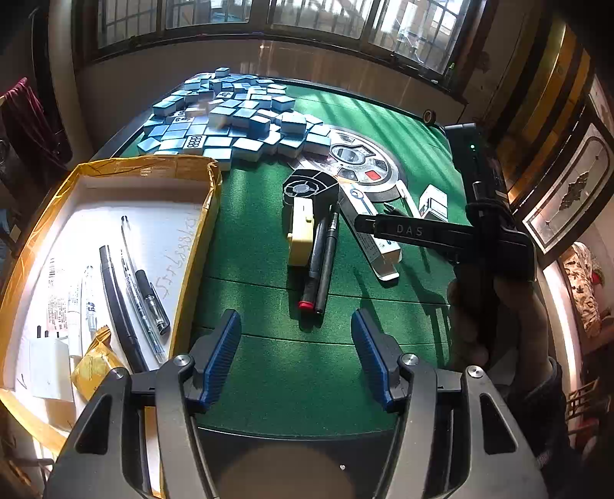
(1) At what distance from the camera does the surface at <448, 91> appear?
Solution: Roughly 101.6 cm from the viewpoint.
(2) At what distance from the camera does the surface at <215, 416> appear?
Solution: Roughly 14.6 cm from the viewpoint.
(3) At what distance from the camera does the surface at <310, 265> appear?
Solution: Roughly 22.7 cm from the viewpoint.
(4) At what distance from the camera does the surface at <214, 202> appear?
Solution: Roughly 22.3 cm from the viewpoint.
